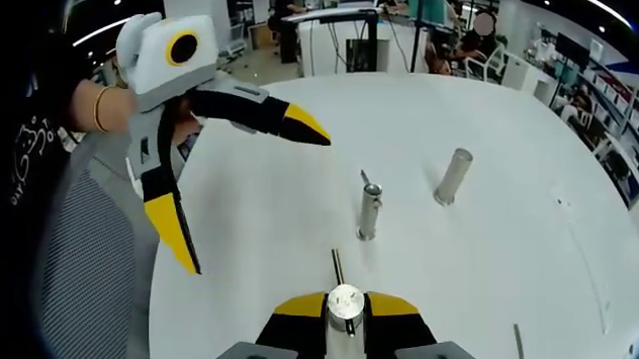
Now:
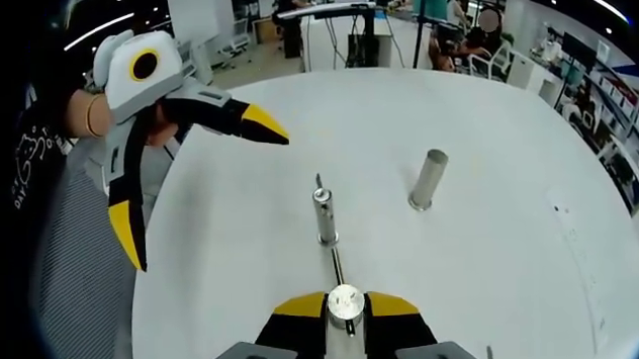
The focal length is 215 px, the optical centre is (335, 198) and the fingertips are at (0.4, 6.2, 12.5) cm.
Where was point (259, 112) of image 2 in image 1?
[300, 112]
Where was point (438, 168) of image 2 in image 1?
[465, 165]
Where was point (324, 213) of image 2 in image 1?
[376, 207]
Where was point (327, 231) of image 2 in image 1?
[368, 225]
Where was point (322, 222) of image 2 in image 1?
[367, 216]
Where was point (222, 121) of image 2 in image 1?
[260, 119]
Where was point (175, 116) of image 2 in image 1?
[201, 111]
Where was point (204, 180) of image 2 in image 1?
[227, 180]
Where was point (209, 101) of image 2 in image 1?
[247, 96]
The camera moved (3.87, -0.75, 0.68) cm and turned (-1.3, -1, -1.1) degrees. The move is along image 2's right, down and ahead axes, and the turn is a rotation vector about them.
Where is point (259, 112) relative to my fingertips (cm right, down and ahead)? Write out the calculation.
Match in image 1: (300, 112)
Lens distortion: too large to triangulate
Depth ~ 16.8 cm
Right of the camera ~ -6.6 cm
Down from the camera ~ -7.4 cm
From the fingertips = (right, down, depth) - fingertips = (-6.6, -7.4, 16.8) - (0.4, 6.2, 12.5) = (-7.0, -13.6, 4.3) cm
If I closed now, would that point be between the fingertips? no
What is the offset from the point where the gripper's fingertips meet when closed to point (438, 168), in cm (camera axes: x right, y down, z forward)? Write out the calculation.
Match in image 1: (465, 165)
Lens distortion: too large to triangulate
Depth ~ 16.5 cm
Right of the camera ~ 8.7 cm
Down from the camera ~ -2.5 cm
From the fingertips = (right, down, depth) - fingertips = (8.7, -2.5, 16.5) - (0.4, 6.2, 12.5) = (8.3, -8.7, 4.0) cm
If I closed now, would that point be between the fingertips? no
